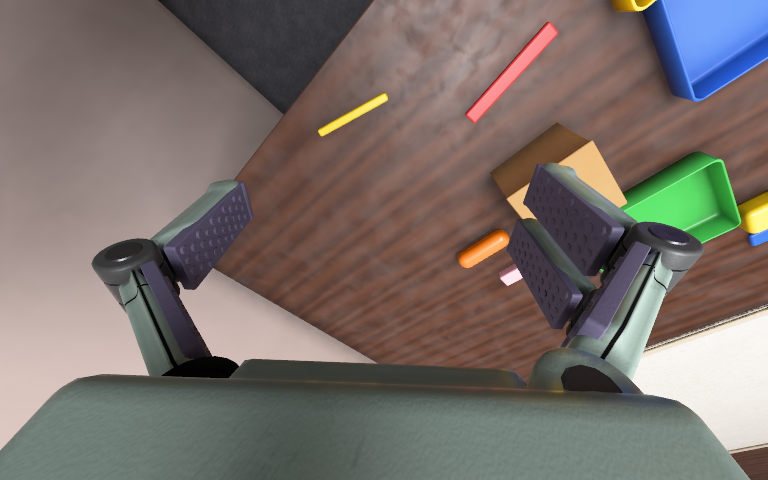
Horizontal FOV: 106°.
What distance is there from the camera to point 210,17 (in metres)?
0.938

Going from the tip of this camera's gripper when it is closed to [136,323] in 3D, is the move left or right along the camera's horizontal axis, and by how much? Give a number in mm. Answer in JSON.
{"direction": "left", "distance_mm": 59}

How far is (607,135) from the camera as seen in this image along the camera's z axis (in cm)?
37.9

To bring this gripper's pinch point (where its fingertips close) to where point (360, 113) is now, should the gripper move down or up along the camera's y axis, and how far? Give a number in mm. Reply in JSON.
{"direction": "up", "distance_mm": 142}

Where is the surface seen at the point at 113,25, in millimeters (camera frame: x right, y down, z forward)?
(-660, -523, 704)

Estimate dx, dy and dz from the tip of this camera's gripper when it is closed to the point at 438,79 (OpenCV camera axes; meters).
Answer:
(0.065, -0.176, 0.215)

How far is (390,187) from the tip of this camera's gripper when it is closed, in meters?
0.307

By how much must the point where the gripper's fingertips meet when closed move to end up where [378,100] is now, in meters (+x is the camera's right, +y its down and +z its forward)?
(-0.007, -0.154, 0.221)

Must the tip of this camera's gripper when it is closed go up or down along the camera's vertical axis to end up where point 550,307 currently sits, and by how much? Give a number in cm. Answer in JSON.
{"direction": "down", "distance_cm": 4.0}

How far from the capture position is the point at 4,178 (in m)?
0.387

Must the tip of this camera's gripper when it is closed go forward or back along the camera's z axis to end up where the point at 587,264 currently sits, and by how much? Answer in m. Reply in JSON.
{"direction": "back", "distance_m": 0.042}

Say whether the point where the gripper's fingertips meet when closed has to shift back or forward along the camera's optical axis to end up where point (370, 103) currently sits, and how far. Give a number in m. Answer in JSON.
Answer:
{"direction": "forward", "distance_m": 0.223}

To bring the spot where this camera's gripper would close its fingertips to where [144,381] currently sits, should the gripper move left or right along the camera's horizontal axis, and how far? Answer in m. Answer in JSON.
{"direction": "left", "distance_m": 0.031}

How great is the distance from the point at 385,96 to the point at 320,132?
3.72 inches

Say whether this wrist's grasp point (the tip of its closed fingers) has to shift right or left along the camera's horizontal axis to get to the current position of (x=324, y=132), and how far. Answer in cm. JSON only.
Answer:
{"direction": "left", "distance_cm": 7.8}

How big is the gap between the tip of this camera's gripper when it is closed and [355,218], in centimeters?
33.8

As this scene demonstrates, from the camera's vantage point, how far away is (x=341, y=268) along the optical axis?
20.83 inches

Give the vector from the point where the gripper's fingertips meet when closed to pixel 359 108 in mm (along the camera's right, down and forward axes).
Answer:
(-31, -147, 227)
